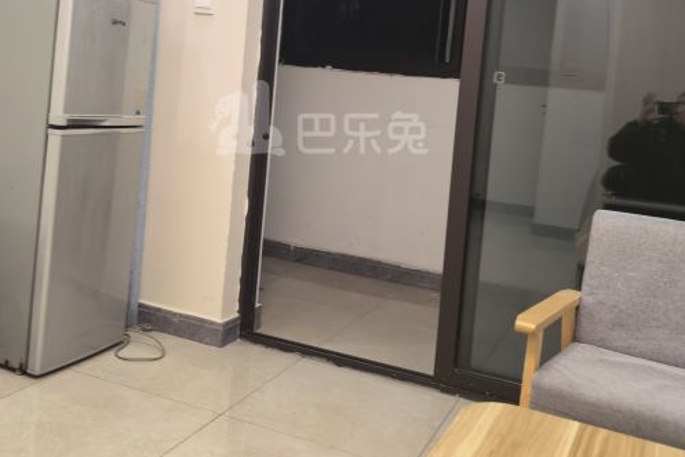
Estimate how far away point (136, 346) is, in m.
2.870
